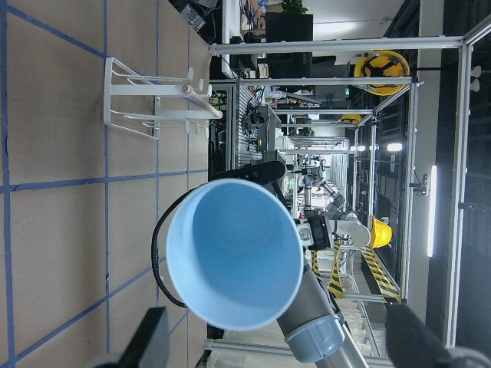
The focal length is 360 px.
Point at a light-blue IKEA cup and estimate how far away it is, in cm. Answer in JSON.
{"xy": [235, 256], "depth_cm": 26.7}
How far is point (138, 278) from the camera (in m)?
0.849
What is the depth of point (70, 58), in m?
0.584
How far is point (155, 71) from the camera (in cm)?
89.7
